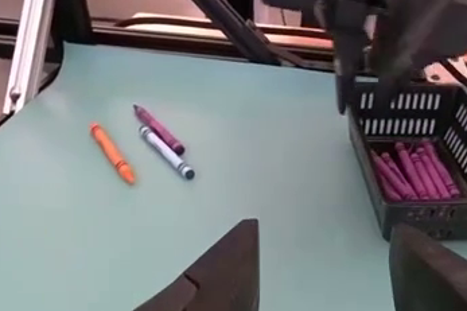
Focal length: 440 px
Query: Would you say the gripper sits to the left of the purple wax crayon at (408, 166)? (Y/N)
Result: Y.
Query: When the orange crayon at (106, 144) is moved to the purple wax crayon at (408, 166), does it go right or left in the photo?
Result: right
